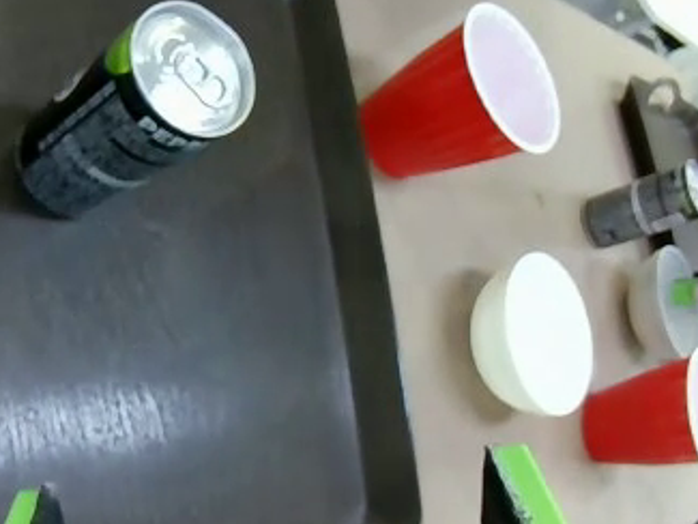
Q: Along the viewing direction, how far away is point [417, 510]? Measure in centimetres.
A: 43.1 centimetres.
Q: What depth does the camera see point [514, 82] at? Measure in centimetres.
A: 46.7 centimetres.
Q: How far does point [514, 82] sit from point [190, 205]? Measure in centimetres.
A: 21.3 centimetres.
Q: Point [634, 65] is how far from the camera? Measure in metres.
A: 0.972 metres.
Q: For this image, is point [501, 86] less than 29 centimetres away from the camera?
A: No.
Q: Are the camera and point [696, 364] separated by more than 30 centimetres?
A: Yes.
